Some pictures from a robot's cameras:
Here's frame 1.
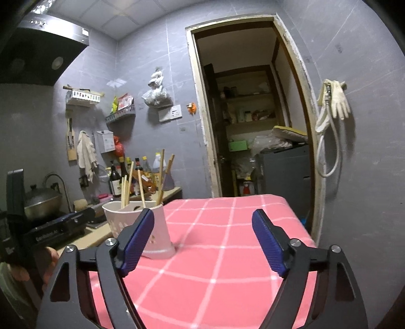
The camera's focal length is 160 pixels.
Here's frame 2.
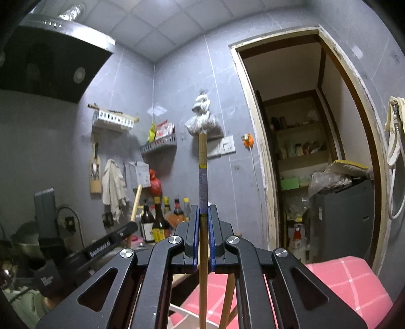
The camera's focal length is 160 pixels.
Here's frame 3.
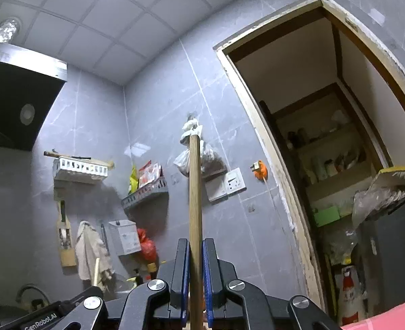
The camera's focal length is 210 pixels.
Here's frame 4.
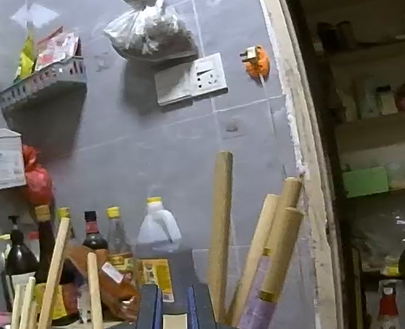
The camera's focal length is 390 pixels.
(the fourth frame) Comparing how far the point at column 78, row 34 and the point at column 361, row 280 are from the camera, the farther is the point at column 361, row 280.
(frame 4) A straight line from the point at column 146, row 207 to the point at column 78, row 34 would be 559 mm long.
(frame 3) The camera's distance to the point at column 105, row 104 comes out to 1252 mm.
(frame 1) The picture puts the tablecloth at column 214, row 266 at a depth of 266 mm.
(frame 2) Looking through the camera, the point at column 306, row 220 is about 1311 mm away.
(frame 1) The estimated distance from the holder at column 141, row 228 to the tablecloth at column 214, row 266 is 243 mm.
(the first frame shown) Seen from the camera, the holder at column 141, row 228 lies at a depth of 90 mm.
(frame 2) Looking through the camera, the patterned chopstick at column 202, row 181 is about 120 mm away.
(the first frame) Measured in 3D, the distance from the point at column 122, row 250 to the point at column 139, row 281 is 250 mm.
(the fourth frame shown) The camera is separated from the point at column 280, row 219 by 125 mm.
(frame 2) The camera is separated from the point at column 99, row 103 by 775 mm.
